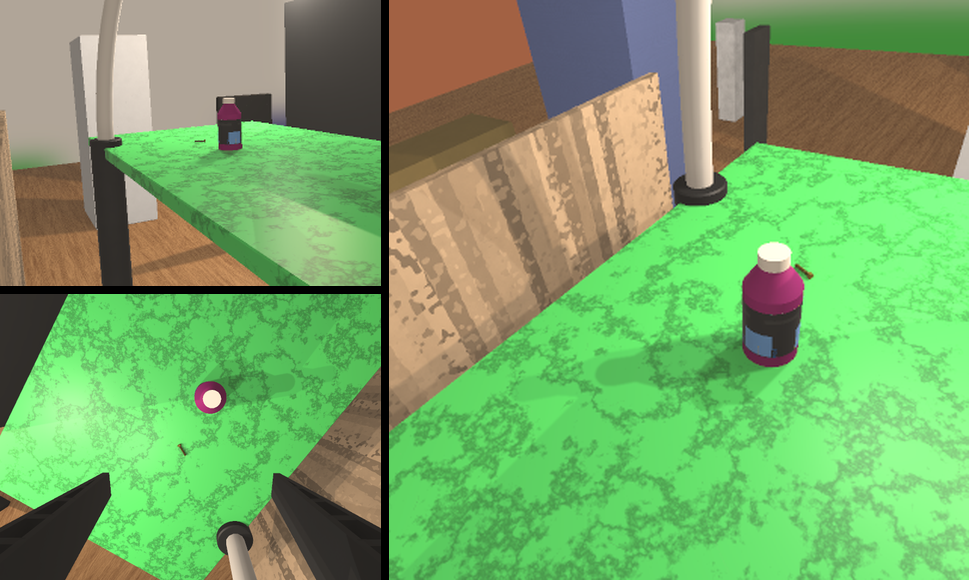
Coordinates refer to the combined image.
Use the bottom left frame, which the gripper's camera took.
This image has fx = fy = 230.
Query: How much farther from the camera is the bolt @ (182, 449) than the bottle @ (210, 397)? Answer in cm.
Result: by 14.7 cm
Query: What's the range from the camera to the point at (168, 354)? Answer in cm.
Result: Approximately 48.6 cm.
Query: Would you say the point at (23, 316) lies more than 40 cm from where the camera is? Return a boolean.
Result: true
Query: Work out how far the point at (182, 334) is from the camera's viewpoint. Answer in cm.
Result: 47.6 cm.
